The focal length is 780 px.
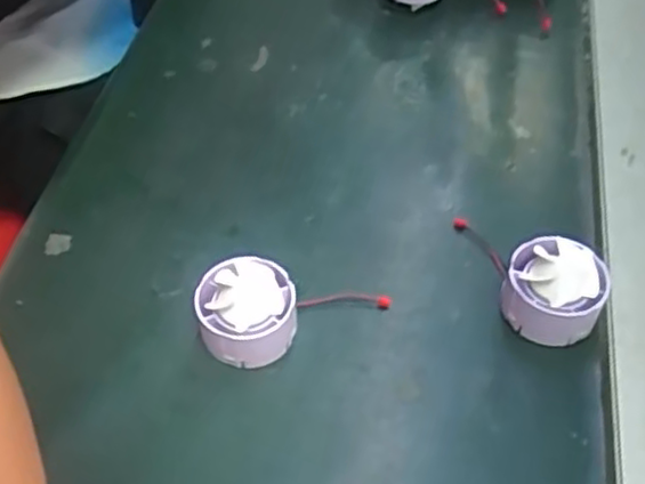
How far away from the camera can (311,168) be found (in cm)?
44.7

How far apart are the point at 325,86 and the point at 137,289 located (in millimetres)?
179

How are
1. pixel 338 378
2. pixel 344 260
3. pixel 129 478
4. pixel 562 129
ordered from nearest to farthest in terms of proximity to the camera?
pixel 129 478, pixel 338 378, pixel 344 260, pixel 562 129

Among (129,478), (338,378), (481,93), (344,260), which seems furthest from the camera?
(481,93)

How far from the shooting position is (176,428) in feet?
1.14

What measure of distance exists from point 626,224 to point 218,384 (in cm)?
23.5

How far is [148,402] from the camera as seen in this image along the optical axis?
0.35 m

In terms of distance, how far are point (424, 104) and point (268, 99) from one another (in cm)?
9.6

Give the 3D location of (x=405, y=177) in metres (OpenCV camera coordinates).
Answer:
(0.047, -0.037, 0.440)

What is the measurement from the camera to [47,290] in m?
0.40

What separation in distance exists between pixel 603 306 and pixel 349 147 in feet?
0.55

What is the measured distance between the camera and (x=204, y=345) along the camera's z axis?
14.67 inches

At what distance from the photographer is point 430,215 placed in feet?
1.39

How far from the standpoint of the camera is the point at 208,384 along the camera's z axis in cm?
36.3

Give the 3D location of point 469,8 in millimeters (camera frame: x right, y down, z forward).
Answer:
(102, -162, 541)

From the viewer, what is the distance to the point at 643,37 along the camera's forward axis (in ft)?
1.69

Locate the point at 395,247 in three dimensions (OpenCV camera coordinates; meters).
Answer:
(0.039, 0.003, 0.411)

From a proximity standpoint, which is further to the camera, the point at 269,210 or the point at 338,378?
the point at 269,210

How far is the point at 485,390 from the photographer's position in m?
0.36

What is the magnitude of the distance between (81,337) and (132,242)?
0.199ft

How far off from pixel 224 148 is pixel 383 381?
17.8 cm

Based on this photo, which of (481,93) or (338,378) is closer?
(338,378)
